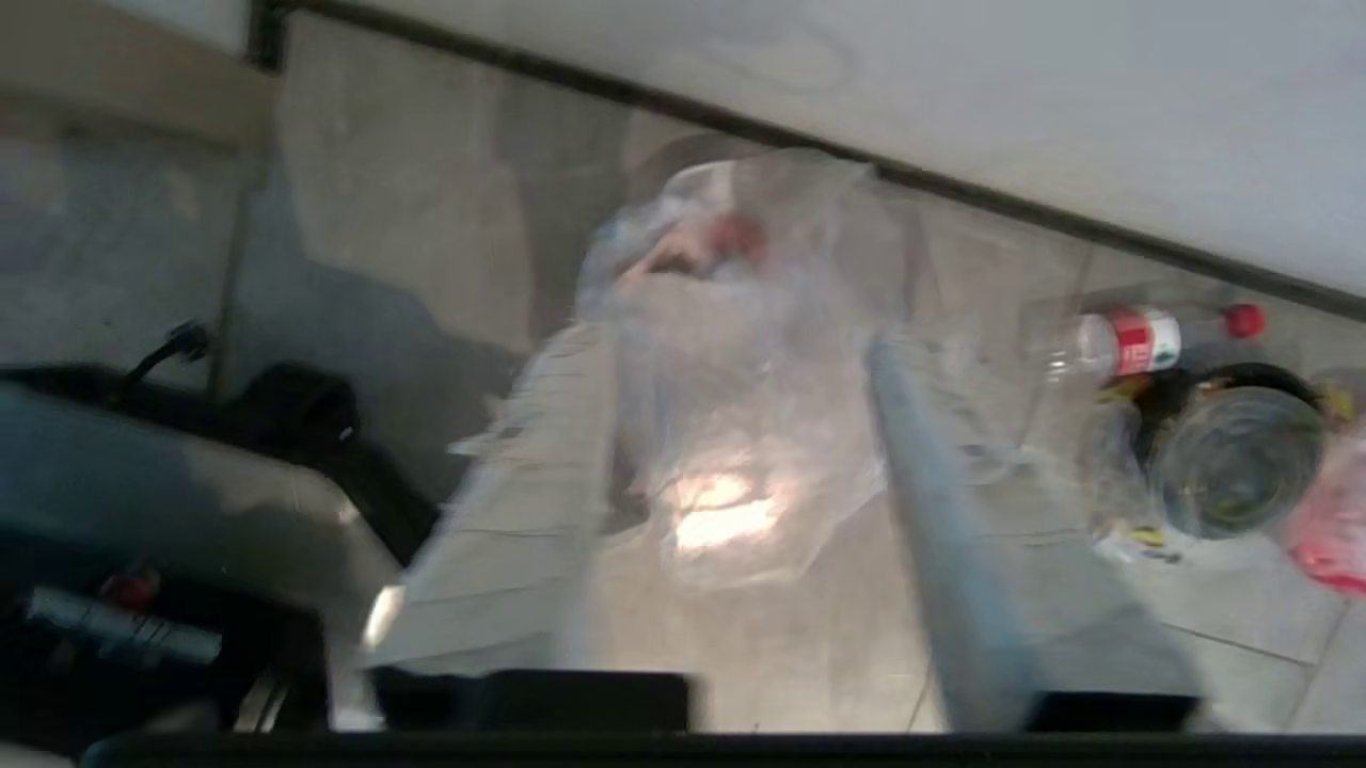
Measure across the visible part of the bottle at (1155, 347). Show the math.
True size ≈ 6.1 cm
Edge pixels: (1148, 306), (1159, 370)
Size in pixels = √((1159 - 1148)² + (370 - 306)²) = 65 px
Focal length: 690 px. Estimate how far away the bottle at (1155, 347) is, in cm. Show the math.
Distance = focal length × true size / size in pixels = 690 × 6.1 / 65 = 64.8 cm
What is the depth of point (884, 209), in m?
0.658
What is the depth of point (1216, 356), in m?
0.652
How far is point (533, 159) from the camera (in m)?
0.655
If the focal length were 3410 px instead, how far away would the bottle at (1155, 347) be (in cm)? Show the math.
Distance = focal length × true size / size in pixels = 3410 × 6.1 / 65 = 320.0 cm
